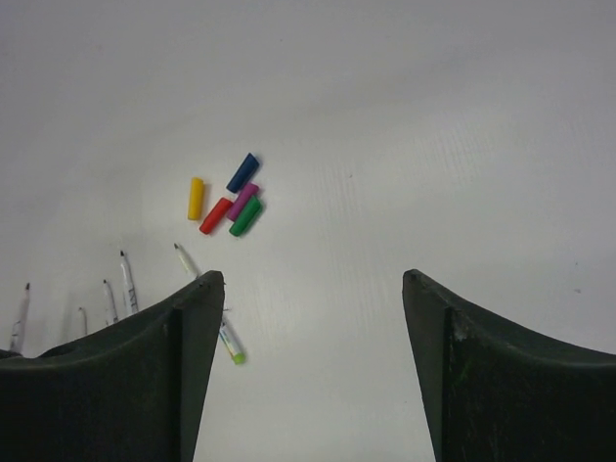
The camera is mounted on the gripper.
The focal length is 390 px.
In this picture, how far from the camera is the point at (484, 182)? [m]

0.311 m

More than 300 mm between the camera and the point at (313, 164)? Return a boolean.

True

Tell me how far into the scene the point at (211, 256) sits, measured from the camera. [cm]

37.8 cm

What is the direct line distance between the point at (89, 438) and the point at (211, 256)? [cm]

31.7 cm

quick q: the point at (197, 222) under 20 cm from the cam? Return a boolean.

False

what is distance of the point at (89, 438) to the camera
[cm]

6.6 cm

